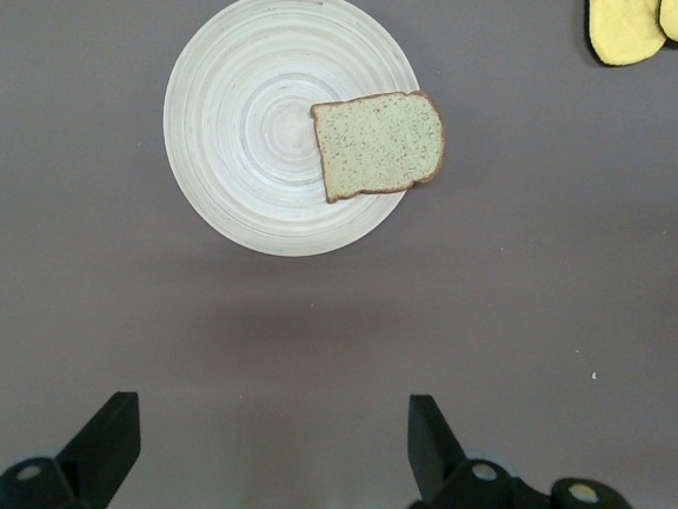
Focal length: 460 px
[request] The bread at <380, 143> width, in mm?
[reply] It's about 138 mm across.
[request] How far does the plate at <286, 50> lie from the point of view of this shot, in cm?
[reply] Estimated at 52.1 cm.
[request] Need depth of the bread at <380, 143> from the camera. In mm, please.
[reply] Approximately 512 mm.
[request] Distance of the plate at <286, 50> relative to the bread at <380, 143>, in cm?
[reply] 15.2 cm
